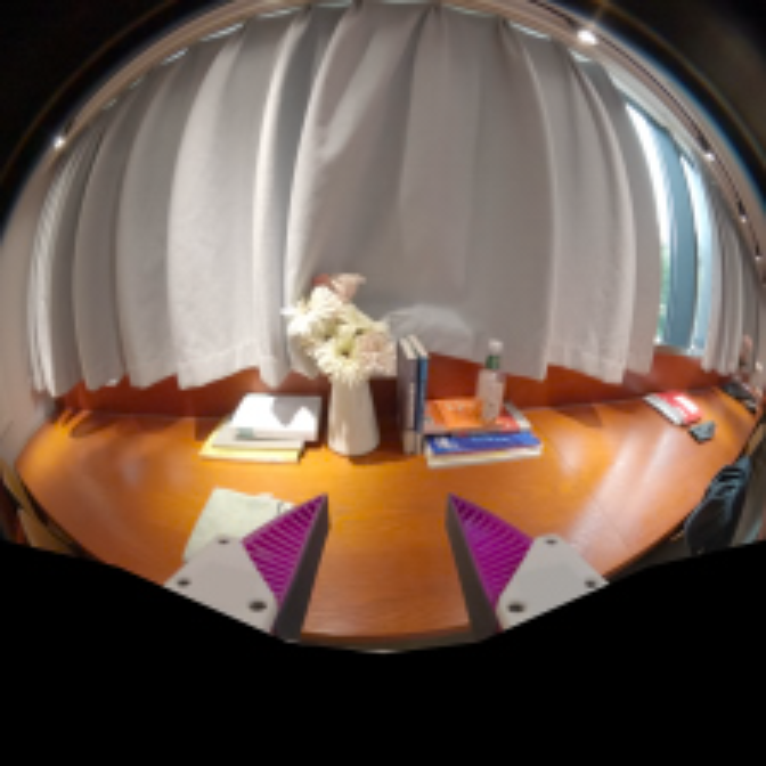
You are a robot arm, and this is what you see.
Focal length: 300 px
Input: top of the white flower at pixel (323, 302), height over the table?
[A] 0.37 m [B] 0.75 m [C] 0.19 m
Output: A
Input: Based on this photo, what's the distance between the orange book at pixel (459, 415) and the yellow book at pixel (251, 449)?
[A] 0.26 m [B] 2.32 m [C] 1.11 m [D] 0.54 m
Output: D
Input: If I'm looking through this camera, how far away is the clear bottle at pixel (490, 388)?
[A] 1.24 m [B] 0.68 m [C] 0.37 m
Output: B
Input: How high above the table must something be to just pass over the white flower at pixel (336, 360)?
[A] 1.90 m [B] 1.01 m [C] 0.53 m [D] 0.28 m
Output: D
